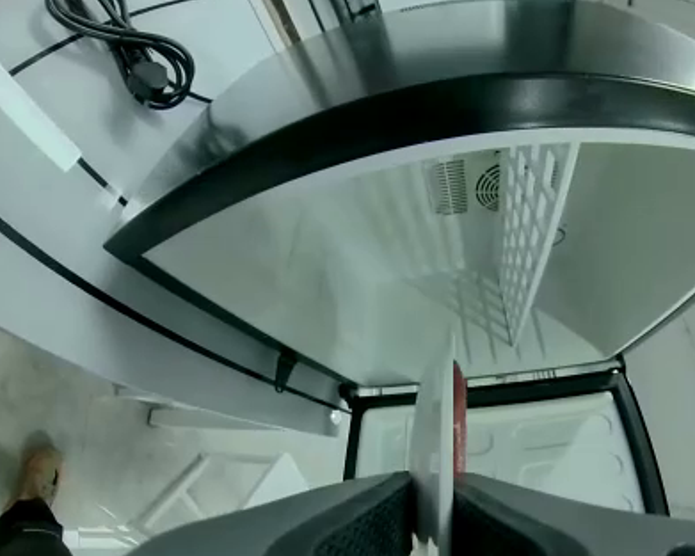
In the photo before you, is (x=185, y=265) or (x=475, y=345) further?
(x=475, y=345)

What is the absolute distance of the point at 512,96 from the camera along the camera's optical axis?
0.243ft

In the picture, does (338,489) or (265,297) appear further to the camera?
(265,297)

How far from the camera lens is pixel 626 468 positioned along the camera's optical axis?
0.551ft

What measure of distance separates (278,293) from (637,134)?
0.286 metres

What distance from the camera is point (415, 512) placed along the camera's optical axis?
7.9 cm

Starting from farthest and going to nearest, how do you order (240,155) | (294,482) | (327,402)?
1. (294,482)
2. (327,402)
3. (240,155)

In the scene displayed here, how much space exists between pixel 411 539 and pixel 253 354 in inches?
10.53

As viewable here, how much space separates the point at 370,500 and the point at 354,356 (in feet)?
1.118

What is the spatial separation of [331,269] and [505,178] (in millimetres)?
253

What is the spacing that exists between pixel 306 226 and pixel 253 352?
6.32 inches

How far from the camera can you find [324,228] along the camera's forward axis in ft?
1.289

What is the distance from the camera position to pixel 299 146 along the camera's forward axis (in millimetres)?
104

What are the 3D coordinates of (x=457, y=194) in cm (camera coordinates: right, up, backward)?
(14.1, 11.8, -34.5)

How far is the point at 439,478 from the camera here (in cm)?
7.1

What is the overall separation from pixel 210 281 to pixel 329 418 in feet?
1.087

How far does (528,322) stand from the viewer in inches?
14.03

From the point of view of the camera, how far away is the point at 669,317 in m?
0.160

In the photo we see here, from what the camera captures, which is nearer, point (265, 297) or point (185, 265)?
point (185, 265)

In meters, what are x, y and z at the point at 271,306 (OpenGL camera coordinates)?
(-0.074, -0.026, -0.267)

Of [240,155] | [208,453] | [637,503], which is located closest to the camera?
[240,155]

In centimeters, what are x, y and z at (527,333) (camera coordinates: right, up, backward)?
(27.4, -7.7, -35.0)

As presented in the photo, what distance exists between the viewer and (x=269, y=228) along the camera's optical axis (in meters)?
0.272
